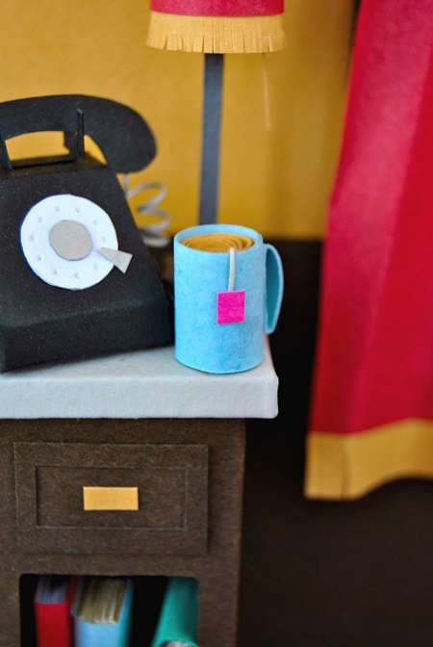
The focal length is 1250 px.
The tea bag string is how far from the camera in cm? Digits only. 24.1
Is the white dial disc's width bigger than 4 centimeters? No.
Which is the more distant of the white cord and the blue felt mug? white cord
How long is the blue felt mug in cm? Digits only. 2.9
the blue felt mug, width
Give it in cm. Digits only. 2.1
